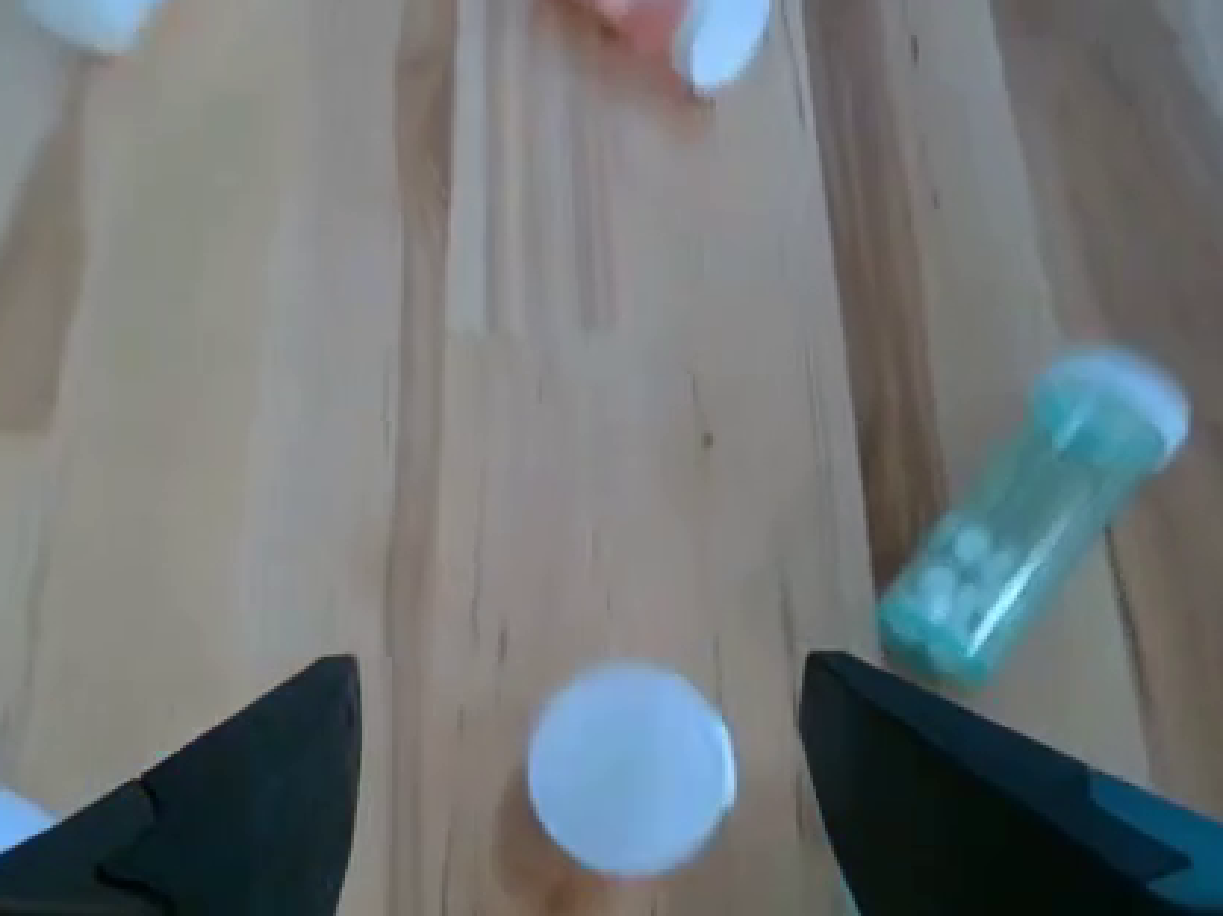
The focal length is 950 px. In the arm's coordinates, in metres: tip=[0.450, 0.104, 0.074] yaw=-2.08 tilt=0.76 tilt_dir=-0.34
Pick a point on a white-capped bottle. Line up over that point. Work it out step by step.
White-capped bottle: at (632, 770)
Where the gripper would land: (606, 723)
Gap right in the picture ≈ 0.003 m
Gap up in the picture ≈ -0.006 m
Picture right, in the arm's axes = (cos(yaw), sin(yaw)) = (cos(-2.08), sin(-2.08)) = (-0.487, -0.873)
Picture up, in the arm's axes = (-sin(yaw), cos(yaw)) = (0.873, -0.487)
Move = gap right * picture right + gap up * picture up = 0.003 * (-0.487, -0.873) + (-0.006) * (0.873, -0.487) = (-0.007, 0.000) m
New position = tip + move = (0.450, 0.104) + (-0.007, 0.000) = (0.443, 0.104) m
Length of the move = sqrt((-0.007)^2 + 0.000^2) = 0.007 m
Lined up before the move (within 0.02 m)? 0.007 < 0.02, so yes
